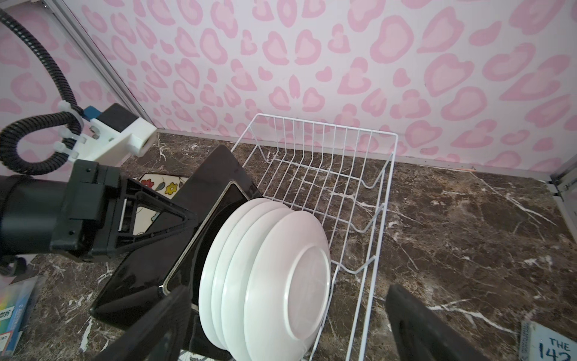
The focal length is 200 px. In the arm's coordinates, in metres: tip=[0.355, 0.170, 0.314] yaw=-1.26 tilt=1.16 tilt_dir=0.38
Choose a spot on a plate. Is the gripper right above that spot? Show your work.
Plate: at (289, 282)
Spot straight below the gripper: (310, 333)
Error right in the picture: about -0.017 m
Error up in the picture: about 0.040 m
Picture right, in the arm's axes = (cos(yaw), sin(yaw)) = (cos(-1.26), sin(-1.26)) = (0.306, -0.952)
Picture up, in the arm's axes = (-sin(yaw), cos(yaw)) = (0.952, 0.306)
Move = error right * picture right + error up * picture up = -0.017 * (0.306, -0.952) + 0.040 * (0.952, 0.306) = (0.033, 0.028) m
Goal = tip + move = (0.355, 0.170) + (0.033, 0.028) = (0.388, 0.198) m
Distance to move = sqrt(0.033^2 + 0.028^2) = 0.043 m
Lined up (within 0.02 m)? 0.043 >= 0.02, so no
